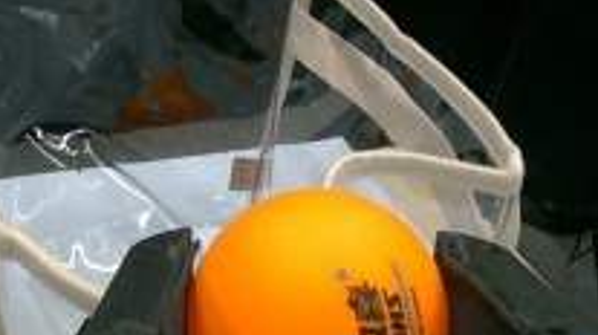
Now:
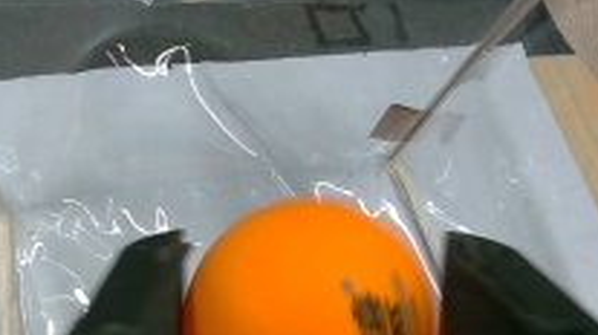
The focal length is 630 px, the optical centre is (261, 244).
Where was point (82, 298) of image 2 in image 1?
[17, 312]
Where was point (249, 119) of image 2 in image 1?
[141, 193]
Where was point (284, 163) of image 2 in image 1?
[169, 217]
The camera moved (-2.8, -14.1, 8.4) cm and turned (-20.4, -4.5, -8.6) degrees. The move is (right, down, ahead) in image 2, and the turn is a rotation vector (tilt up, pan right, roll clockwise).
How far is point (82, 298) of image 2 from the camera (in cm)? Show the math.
Match in image 1: (17, 312)
Lens distortion: small
Corrected for the turn = (17, 312) rotated by (20.4, 4.5, 8.6) degrees = (75, 51)
Shift in y = 51 − 298 = -247 px
Pixels from centre = 51 − 244 = -193 px
Depth = (focal length × move down − pixels from centre × move ahead) ÷ shift = (630 × (-14.1) − (-193) × 8.4) ÷ (-247) = (-8883 − (-1621.2)) ÷ (-247) = -7261.8 ÷ (-247) = 29.4 cm
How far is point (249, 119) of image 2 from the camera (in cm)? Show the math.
Match in image 1: (141, 193)
Lens distortion: small
Corrected for the turn = (141, 193) rotated by (20.4, 4.5, 8.6) degrees = (210, -63)
Shift in y = -63 − 119 = -182 px
Pixels from centre = -63 − 244 = -307 px
Depth = (focal length × move down − pixels from centre × move ahead) ÷ shift = (630 × (-14.1) − (-307) × 8.4) ÷ (-182) = (-8883 − (-2578.8)) ÷ (-182) = -6304.2 ÷ (-182) = 34.6 cm
